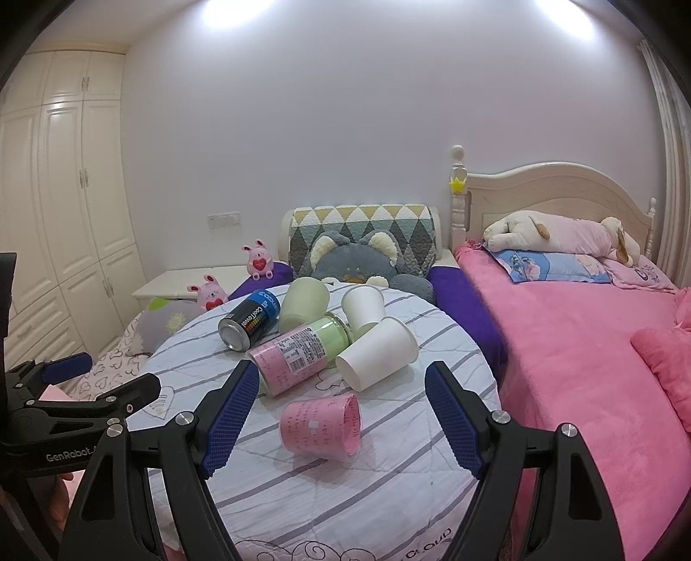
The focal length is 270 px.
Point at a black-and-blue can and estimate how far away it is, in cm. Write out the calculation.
Location: (251, 319)
Edges: (237, 306), (264, 335)
Apparent size = √((264 - 237)² + (335 - 306)²) = 40 px
Physical size ≈ 6.4 cm
Depth = focal length · physical size / apparent size = 270 · 6.4 / 40 = 43.2 cm
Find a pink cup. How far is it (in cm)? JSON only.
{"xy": [322, 427], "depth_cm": 20.8}
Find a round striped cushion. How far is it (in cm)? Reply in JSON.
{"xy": [346, 496], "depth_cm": 18.7}
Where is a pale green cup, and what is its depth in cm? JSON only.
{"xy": [302, 307], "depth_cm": 40.9}
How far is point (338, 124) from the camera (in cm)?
107.8
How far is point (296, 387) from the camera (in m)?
0.326
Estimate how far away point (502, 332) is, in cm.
63.9
